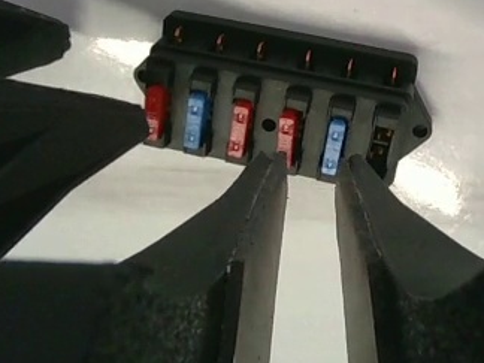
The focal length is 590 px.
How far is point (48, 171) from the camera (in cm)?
16.7
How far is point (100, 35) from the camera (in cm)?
22.9
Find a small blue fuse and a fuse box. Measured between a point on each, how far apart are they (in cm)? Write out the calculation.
Small blue fuse: at (338, 124), depth ≈ 19.3 cm
Fuse box: at (235, 90), depth ≈ 19.4 cm
Difference across the image ≈ 3.6 cm
Depth difference = 19.4 - 19.3 = 0.1 cm
Distance = sqrt(difference across the image^2 + depth difference^2) = sqrt(3.6^2 + 0.1^2) = 3.6 cm
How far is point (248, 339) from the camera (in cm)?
7.8
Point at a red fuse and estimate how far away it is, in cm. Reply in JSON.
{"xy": [242, 121], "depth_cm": 19.4}
